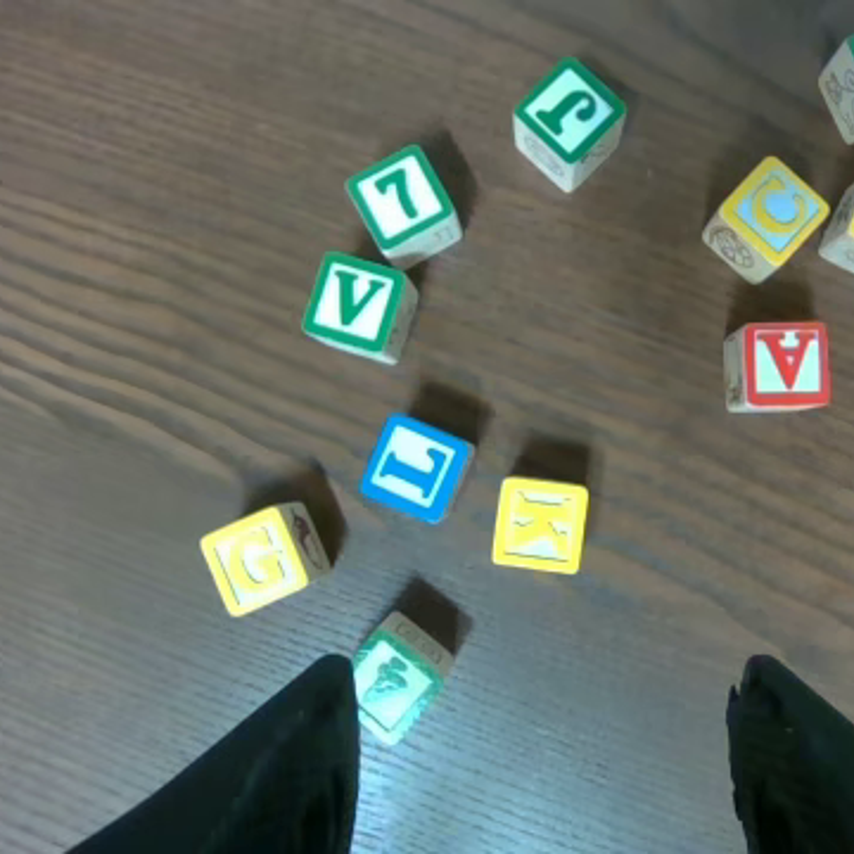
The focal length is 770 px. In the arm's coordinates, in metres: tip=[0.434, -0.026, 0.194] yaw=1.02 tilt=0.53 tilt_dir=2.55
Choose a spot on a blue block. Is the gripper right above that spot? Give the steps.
Blue block: pixel (421, 461)
Where the gripper would land: (525, 562)
Offset right in the picture ≈ -0.036 m
Offset up in the picture ≈ 0.034 m
Picture right, in the arm's axes = (cos(yaw), sin(yaw)) = (cos(1.02), sin(1.02)) = (0.523, 0.852)
Picture up, in the arm's axes = (-sin(yaw), cos(yaw)) = (-0.852, 0.523)
Move = offset right · picture right + offset up · picture up = -0.036 · (0.523, 0.852) + 0.034 · (-0.852, 0.523) = (-0.048, -0.013) m
Goal = tip + move = (0.434, -0.026) + (-0.048, -0.013) = (0.386, -0.039) m
Distance to move = √((-0.048)² + (-0.013)²) = 0.050 m
Lined up (within 0.02 m)? 0.050 ≥ 0.02, so no
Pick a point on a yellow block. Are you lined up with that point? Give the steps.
Yellow block: pixel (542, 506)
Where the gripper would land: (525, 562)
Offset right in the picture ≈ 0.005 m
Offset up in the picture ≈ 0.020 m
Picture right, in the arm's axes = (cos(yaw), sin(yaw)) = (cos(1.02), sin(1.02)) = (0.523, 0.852)
Picture up, in the arm's axes = (-sin(yaw), cos(yaw)) = (-0.852, 0.523)
Move = offset right · picture right + offset up · picture up = 0.005 · (0.523, 0.852) + 0.020 · (-0.852, 0.523) = (-0.014, 0.015) m
Goal = tip + move = (0.434, -0.026) + (-0.014, 0.015) = (0.420, -0.011) m
Distance to move = √((-0.014)² + 0.015²) = 0.021 m
Lined up (within 0.02 m)? 0.021 ≥ 0.02, so no
